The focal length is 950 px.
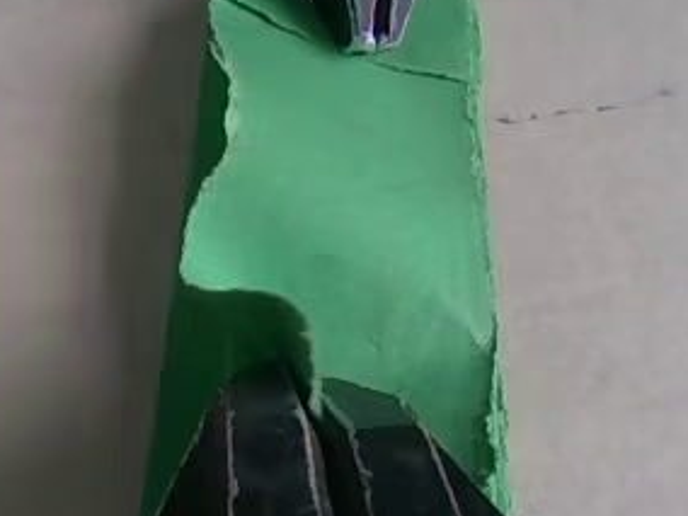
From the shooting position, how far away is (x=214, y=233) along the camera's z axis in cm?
10.9

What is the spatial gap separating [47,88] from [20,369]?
0.04 metres

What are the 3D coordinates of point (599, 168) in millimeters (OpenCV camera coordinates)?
(34, -12, 133)

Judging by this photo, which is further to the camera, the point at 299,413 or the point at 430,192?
the point at 430,192

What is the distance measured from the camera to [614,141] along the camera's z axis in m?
0.14

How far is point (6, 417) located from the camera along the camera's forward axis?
3.70 inches

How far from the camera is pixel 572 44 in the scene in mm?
143

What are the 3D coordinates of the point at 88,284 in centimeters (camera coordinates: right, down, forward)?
(-2.9, 0.3, 10.4)

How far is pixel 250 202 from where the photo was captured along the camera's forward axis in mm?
112

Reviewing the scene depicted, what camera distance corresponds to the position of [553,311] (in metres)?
0.12

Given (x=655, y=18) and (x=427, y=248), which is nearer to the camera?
(x=427, y=248)

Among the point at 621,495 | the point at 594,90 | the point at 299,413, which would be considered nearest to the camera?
the point at 299,413

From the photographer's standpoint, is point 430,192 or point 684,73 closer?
point 430,192

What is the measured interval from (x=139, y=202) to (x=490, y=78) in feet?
0.18

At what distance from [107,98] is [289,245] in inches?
1.22

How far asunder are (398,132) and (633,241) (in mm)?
34

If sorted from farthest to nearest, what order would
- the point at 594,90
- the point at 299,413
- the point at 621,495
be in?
the point at 594,90
the point at 621,495
the point at 299,413

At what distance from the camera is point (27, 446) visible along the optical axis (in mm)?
93

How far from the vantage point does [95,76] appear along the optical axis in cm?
11.8

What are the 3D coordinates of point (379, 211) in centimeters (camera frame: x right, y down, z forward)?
(0.4, -0.5, 11.5)

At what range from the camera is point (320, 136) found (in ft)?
0.39

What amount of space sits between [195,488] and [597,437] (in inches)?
2.24

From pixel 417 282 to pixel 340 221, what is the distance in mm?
11
